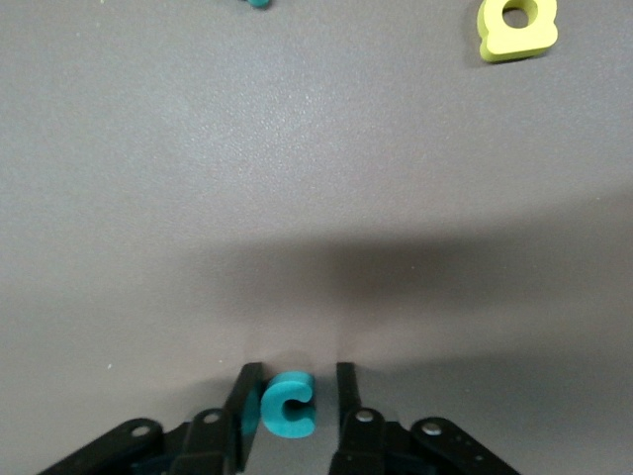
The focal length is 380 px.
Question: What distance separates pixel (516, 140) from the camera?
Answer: 5.6 inches

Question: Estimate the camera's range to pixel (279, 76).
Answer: 5.6 inches

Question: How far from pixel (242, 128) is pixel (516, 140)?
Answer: 4.0 inches

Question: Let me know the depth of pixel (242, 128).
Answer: 5.7 inches

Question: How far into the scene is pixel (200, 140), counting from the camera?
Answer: 5.7 inches

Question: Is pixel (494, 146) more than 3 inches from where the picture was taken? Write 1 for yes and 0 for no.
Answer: 1

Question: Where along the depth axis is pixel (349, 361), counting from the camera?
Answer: 6.1 inches

